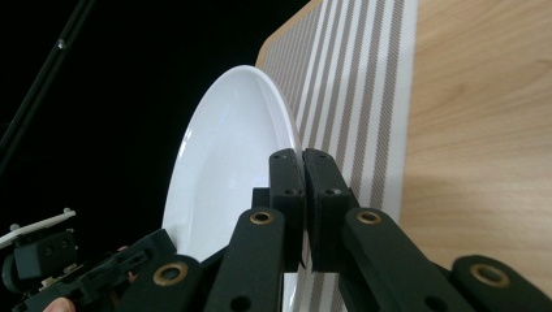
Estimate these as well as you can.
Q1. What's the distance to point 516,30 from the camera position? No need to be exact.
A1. 7 inches

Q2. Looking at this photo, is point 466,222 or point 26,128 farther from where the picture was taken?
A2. point 26,128

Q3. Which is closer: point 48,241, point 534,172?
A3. point 534,172

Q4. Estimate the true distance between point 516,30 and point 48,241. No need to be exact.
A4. 16 inches

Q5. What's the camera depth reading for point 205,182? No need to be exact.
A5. 9 inches

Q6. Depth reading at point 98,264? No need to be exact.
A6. 10 inches

